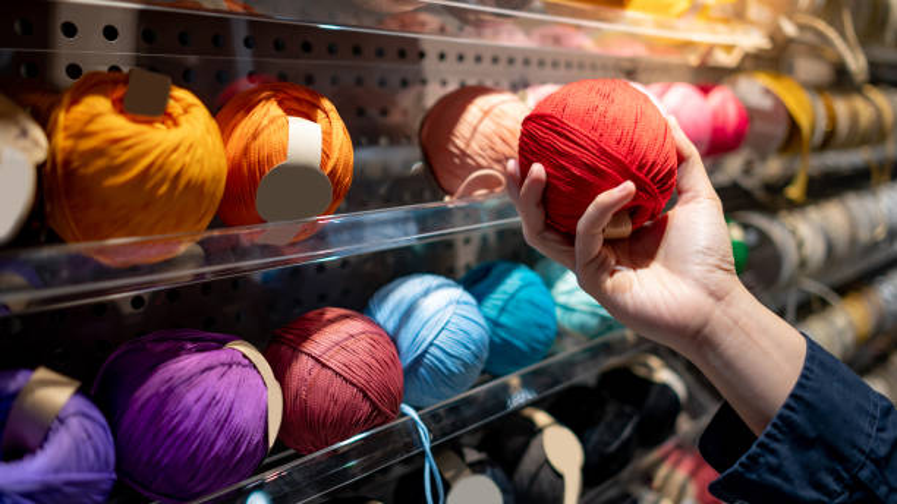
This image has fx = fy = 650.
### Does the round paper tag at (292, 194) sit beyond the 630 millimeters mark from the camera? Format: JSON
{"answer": false}

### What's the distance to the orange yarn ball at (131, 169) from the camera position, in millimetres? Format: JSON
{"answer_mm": 281}

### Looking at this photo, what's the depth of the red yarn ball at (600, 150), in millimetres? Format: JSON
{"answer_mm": 352}

